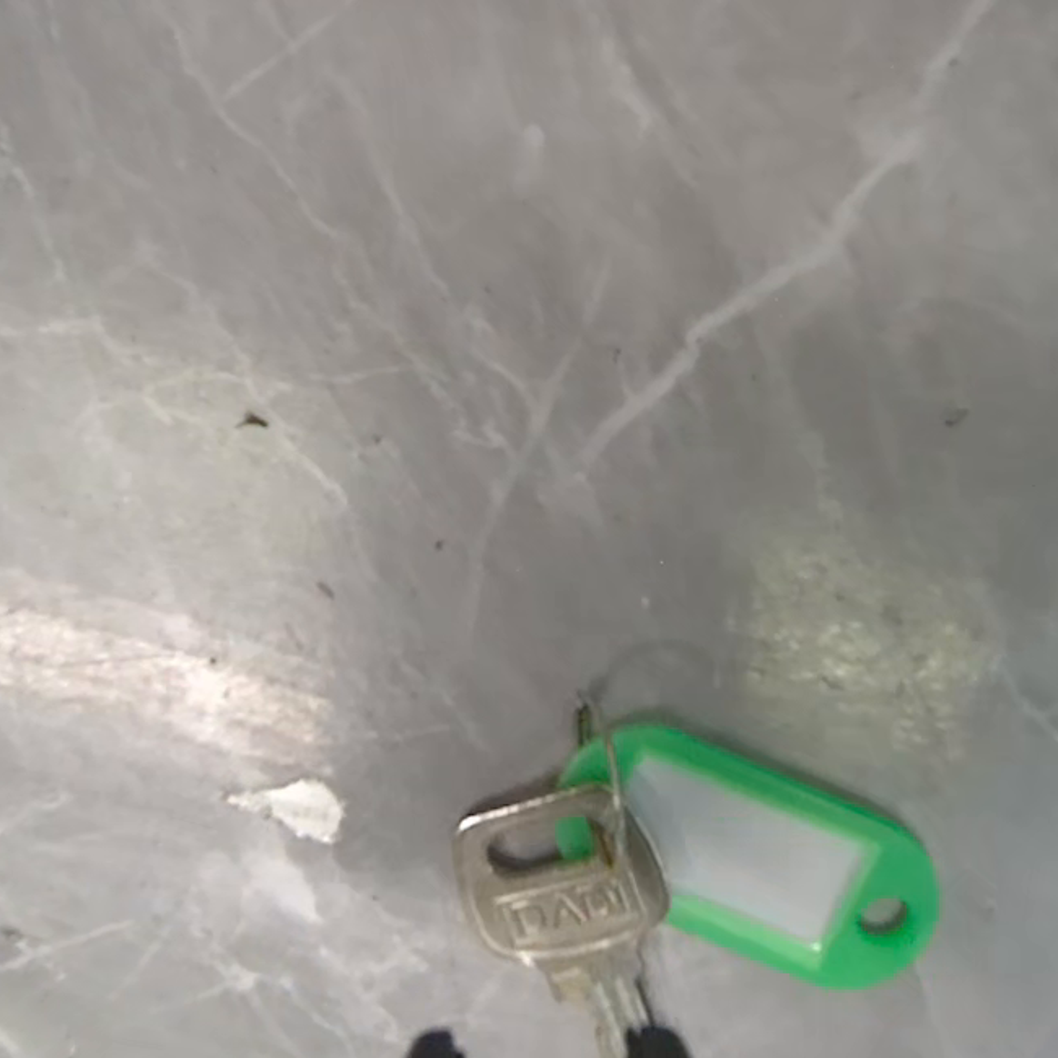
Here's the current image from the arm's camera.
Turned upside down by a half turn, would the image show the green-tagged key seen at <803, 881> in its right half? Answer: no
To place a cup beside the green-tagged key seen at <803, 881> on the side away from the silver key seen at <565, 915>, should it go left or right of the green-tagged key seen at <803, 881> in the image? Answer: right
